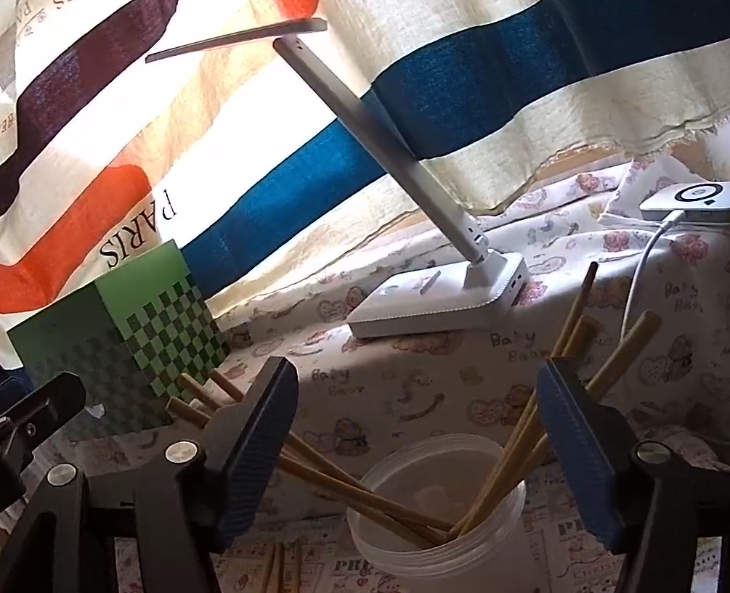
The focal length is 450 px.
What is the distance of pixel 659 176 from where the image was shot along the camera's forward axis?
12.90 inches

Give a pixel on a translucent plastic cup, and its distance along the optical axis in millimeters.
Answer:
(455,564), 182 millimeters

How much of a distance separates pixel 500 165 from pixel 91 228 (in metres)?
0.425

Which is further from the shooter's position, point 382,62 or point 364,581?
point 364,581

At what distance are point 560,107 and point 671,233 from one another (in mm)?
124

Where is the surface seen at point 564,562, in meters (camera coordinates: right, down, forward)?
(0.123, 0.180, 0.235)

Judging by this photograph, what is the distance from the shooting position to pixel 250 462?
0.087 metres

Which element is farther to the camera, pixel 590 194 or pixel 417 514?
pixel 590 194

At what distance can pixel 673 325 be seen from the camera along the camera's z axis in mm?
272

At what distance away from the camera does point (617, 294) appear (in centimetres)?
26.9

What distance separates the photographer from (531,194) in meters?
0.390

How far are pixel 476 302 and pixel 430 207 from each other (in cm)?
7.0

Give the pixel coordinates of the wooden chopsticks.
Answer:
(491, 483)

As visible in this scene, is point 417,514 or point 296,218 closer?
point 417,514

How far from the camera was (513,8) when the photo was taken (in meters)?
0.258

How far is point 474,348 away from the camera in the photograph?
29.8 cm

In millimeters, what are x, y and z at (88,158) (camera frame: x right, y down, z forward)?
(-294, -132, 386)

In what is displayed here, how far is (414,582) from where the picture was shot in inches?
7.78

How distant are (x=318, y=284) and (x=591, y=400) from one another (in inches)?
13.91
